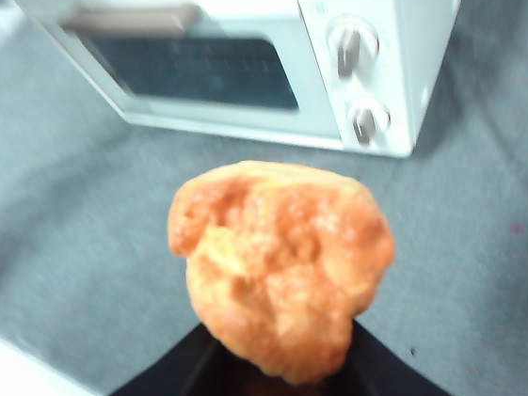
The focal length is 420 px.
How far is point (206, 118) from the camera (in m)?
0.48
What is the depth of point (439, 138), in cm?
41.4
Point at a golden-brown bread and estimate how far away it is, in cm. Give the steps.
Location: (283, 264)
Edges: (170, 210), (367, 304)
Apparent size = sqrt((367 - 170)**2 + (304 - 210)**2) = 218 px
True size ~ 4.6 cm
Depth = focal length * true size / apparent size = 420 * 4.6 / 218 = 8.9 cm
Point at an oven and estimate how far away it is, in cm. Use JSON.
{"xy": [250, 80], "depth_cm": 38.6}
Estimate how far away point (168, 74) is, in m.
0.44
